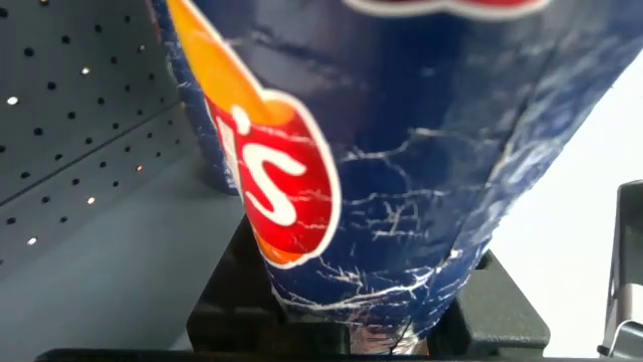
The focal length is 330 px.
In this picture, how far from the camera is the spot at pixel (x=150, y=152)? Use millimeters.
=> Around 325mm.
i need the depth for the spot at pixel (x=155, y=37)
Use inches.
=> Around 11.4in.
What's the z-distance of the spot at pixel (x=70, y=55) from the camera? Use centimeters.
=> Around 23.9cm.
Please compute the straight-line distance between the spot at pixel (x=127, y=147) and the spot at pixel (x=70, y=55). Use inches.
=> Around 3.5in.
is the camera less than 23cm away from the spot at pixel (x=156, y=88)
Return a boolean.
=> False
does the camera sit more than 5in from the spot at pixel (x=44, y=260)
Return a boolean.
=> True
